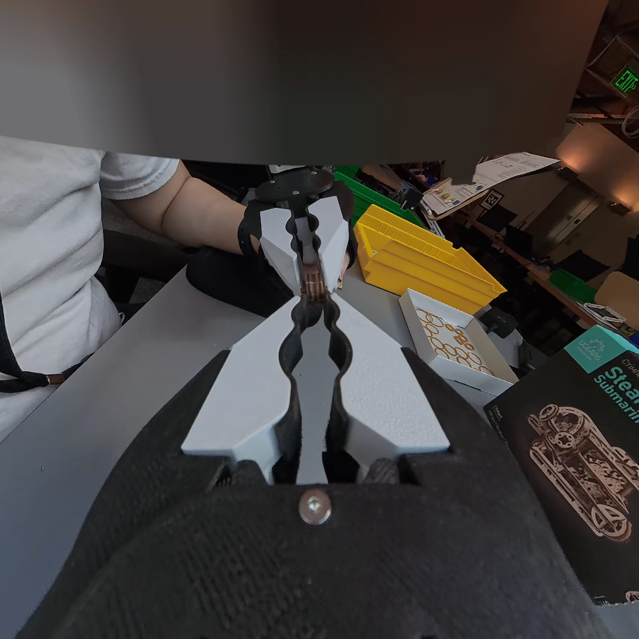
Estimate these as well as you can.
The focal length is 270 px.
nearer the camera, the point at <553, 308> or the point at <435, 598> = point at <435, 598>
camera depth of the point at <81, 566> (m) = 0.05
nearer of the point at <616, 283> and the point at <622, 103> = point at <616, 283>
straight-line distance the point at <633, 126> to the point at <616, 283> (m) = 4.77
